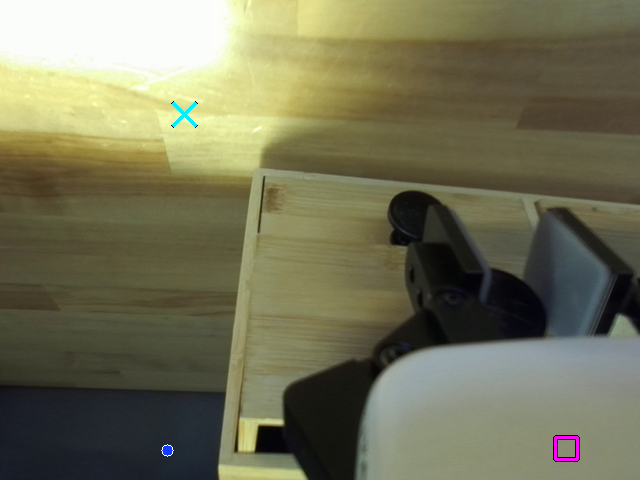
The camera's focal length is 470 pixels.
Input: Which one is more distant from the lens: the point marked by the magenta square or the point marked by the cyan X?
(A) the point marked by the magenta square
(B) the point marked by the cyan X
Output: (B)
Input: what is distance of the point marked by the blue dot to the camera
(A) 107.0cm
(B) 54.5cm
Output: (B)
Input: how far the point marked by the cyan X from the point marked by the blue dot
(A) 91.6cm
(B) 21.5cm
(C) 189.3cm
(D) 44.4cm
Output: (D)
